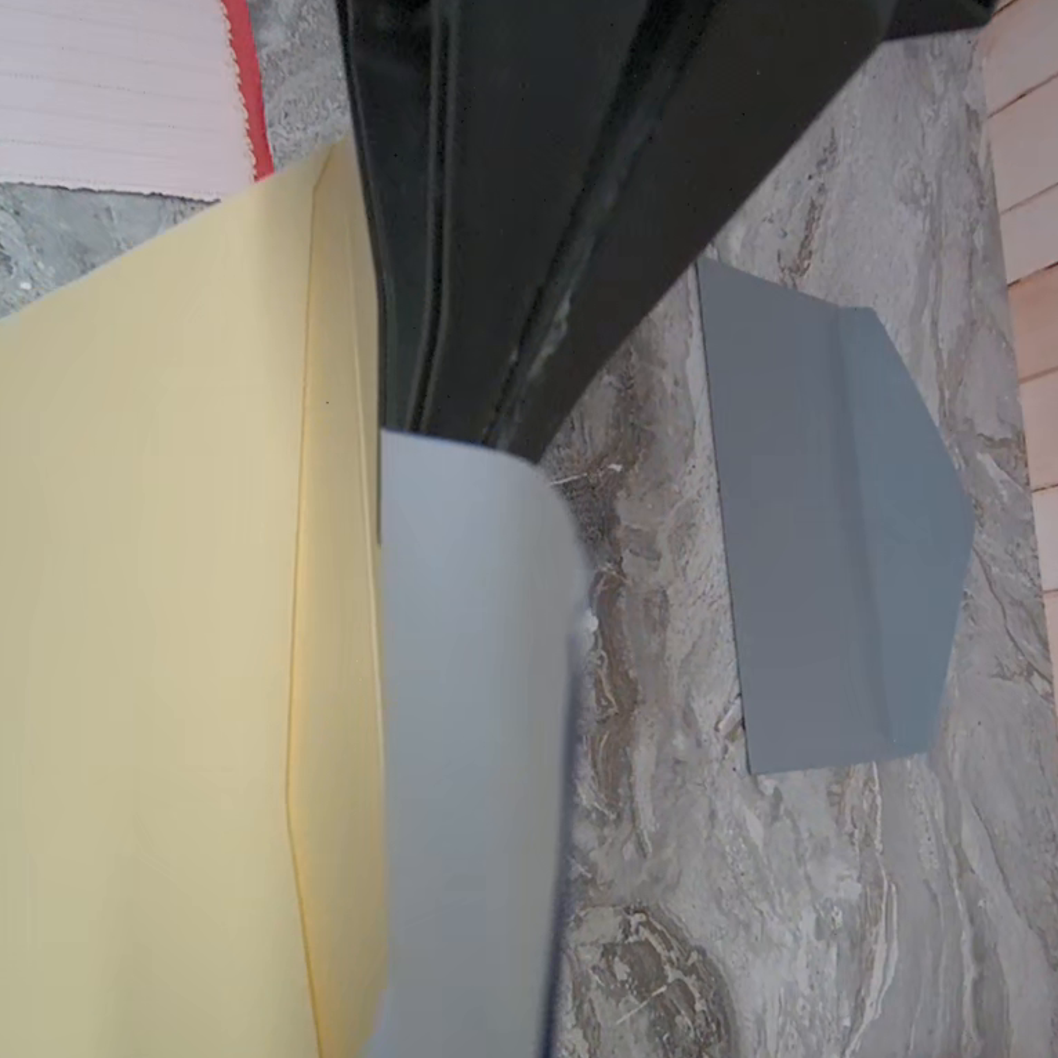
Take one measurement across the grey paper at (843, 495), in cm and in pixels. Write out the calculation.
True size ~ 21.9 cm
Endpoints: (824, 303), (871, 759)
Size in pixels = sqrt((871 - 824)**2 + (759 - 303)**2) = 458 px
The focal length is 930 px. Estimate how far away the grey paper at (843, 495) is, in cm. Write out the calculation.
Depth = focal length * true size / size in pixels = 930 * 21.9 / 458 = 44.5 cm
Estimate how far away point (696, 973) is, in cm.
36.4
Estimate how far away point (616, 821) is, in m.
0.35
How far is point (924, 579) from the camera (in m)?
0.50
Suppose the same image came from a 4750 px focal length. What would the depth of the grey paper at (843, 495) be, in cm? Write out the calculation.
Depth = focal length * true size / size in pixels = 4750 * 21.9 / 458 = 227.1 cm
